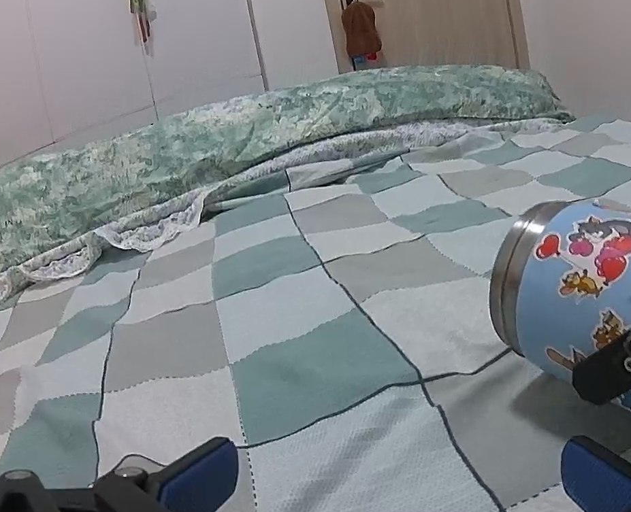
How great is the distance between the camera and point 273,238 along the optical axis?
559 millimetres

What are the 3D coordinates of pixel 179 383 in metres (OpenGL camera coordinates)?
(-0.093, -0.082, -0.326)

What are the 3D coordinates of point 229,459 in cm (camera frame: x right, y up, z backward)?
(-2.6, -5.6, -13.5)

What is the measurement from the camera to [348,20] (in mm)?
1881

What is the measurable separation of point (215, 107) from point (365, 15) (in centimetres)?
125.3

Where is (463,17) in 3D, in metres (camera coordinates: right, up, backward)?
(0.607, 1.073, -2.007)

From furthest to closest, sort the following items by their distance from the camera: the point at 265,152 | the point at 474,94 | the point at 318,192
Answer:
the point at 474,94, the point at 265,152, the point at 318,192

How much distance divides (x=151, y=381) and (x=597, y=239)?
29.1 cm

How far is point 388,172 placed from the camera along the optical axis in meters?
0.735

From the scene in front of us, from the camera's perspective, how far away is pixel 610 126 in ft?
2.385

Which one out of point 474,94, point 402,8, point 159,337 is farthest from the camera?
point 402,8

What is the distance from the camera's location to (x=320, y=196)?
2.226 ft

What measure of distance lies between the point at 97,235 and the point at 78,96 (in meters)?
1.364

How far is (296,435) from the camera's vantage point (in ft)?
0.799

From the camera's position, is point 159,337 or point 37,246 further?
point 37,246

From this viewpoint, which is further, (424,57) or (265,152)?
(424,57)

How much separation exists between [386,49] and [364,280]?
181.9cm

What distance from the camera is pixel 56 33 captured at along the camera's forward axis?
1646 mm

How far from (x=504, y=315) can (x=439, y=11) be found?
212.3cm

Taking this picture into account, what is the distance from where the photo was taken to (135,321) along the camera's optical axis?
438 millimetres

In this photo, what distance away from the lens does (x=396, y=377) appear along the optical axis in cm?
26.6

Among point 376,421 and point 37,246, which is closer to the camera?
point 376,421

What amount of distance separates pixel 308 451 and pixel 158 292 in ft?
1.040
